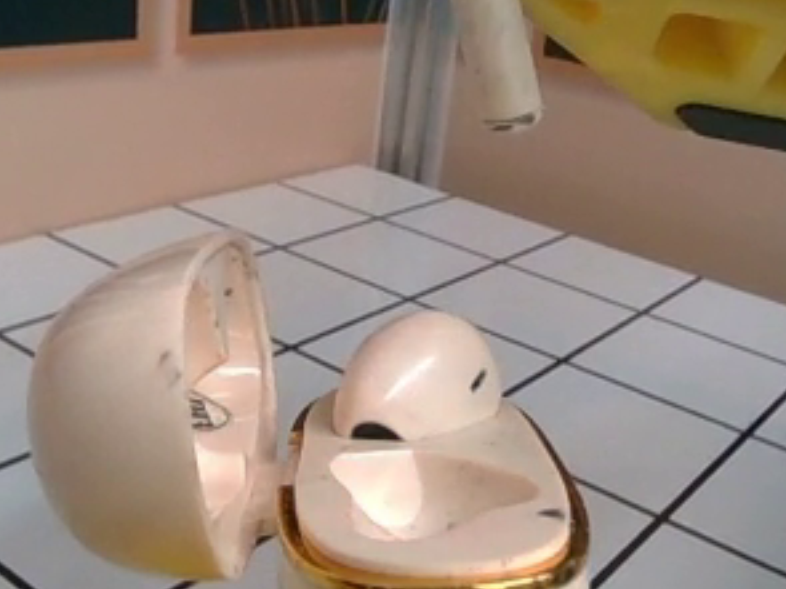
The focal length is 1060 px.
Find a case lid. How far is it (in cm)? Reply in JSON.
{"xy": [153, 371], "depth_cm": 7.0}
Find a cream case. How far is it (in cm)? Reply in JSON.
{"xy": [424, 515], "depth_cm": 7.4}
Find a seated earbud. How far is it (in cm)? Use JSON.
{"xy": [424, 377], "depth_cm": 8.5}
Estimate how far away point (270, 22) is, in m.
0.731
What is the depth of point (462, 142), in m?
0.862
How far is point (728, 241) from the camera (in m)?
0.745
